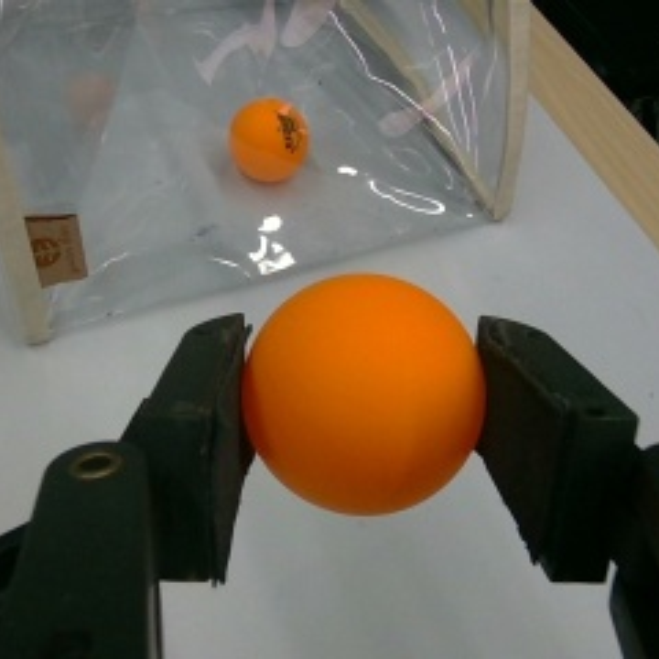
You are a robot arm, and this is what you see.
Ignoring how they appear in the image, which is smaller: the small brown label or the orange ball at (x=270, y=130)?
Answer:
The small brown label.
Relative to the orange ball, which way is the small brown label in the photo: right or left?
Answer:
Left.
Down or up in the picture: which way must the orange ball go to end up at the small brown label?
Answer:
Down.
